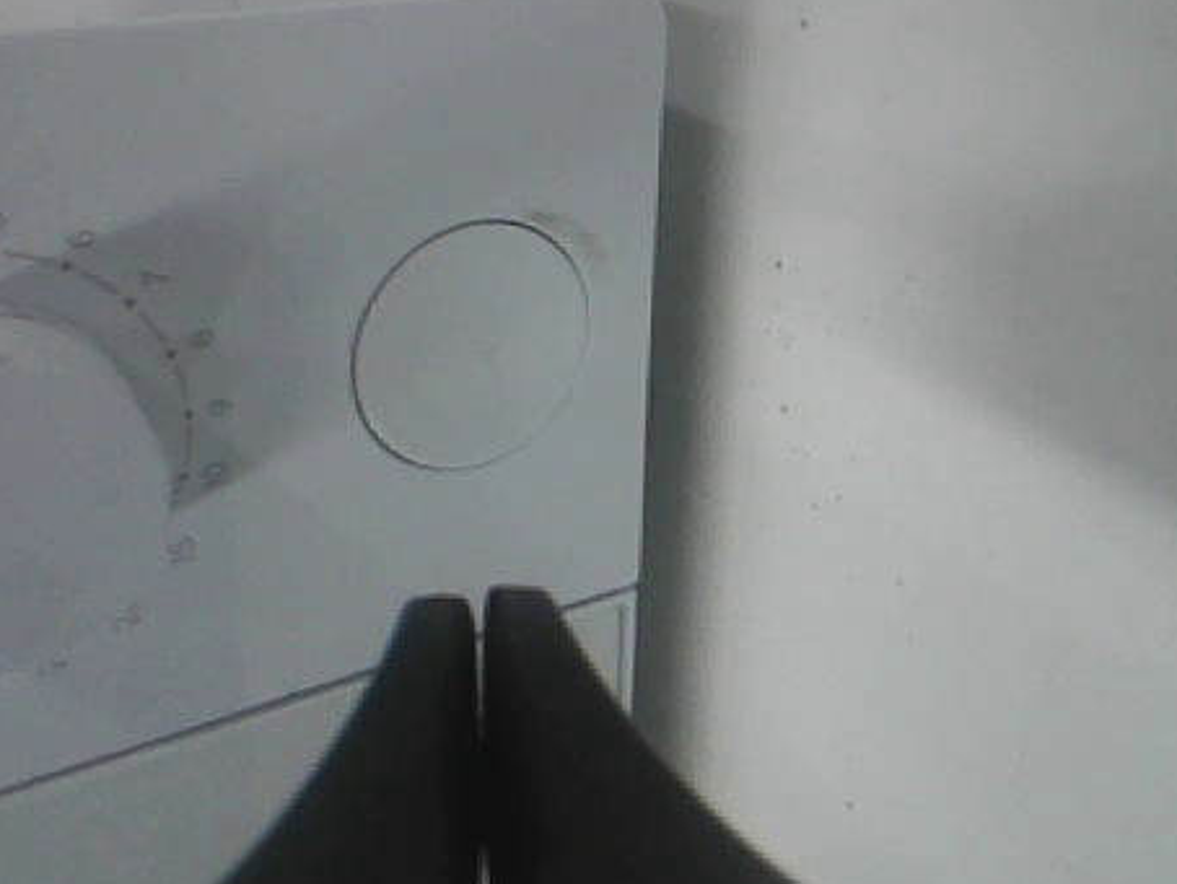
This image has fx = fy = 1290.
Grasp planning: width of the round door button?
~36 millimetres

